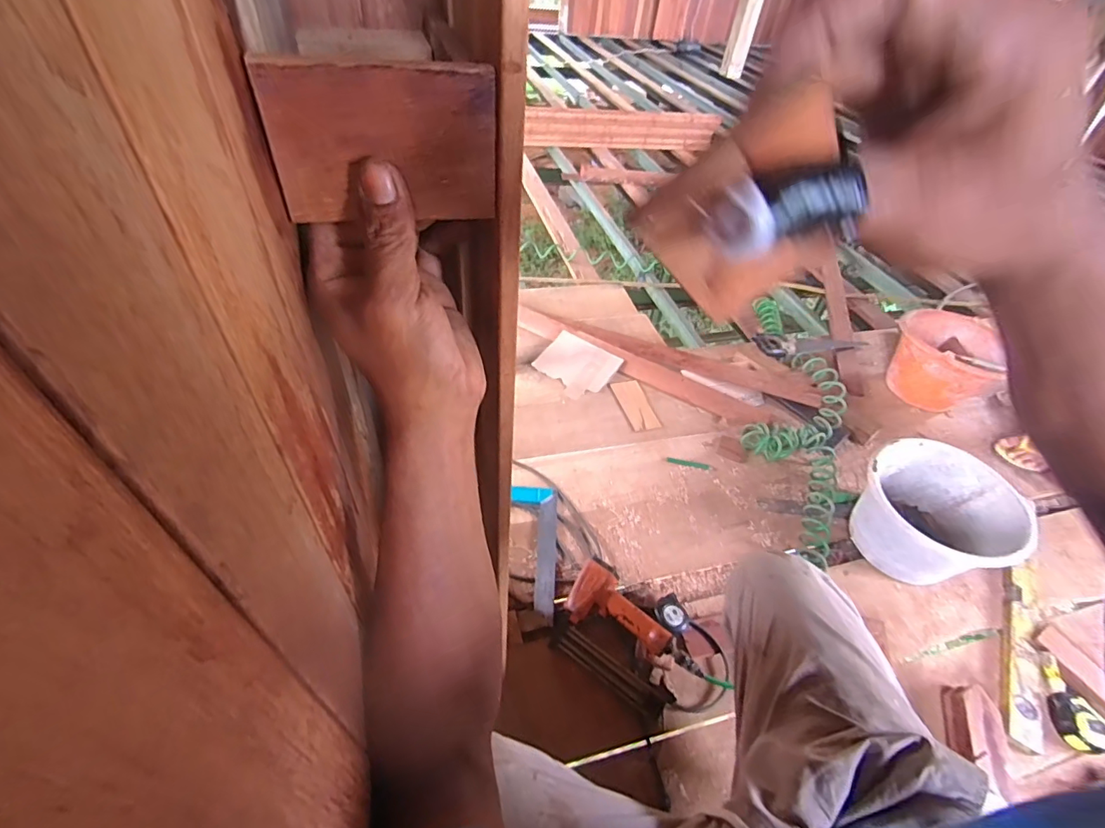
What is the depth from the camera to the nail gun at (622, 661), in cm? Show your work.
Edge pixels: (576, 579), (701, 672)
Real size across the line of sight ≈ 27.3 cm
Size in the image = √((701 - 576)² + (672 - 579)²) = 156 px
Focal length ≈ 490 px
Depth = focal length × real size / size in the image = 490 × 27.3 / 156 = 85.8 cm
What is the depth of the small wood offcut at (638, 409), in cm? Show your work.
Edge pixels: (622, 381), (648, 430)
Real size across the line of sight ≈ 15.1 cm
Size in the image = √((648 - 622)² + (430 - 381)²) = 55 px
Depth = focal length × real size / size in the image = 490 × 15.1 / 55 = 134.5 cm
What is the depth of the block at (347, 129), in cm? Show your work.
Edge pixels: (266, 138), (496, 138)
Real size across the line of sight ≈ 10.4 cm
Size in the image = 496 - 266 = 230 px
Depth = focal length × real size / size in the image = 490 × 10.4 / 230 = 22.2 cm
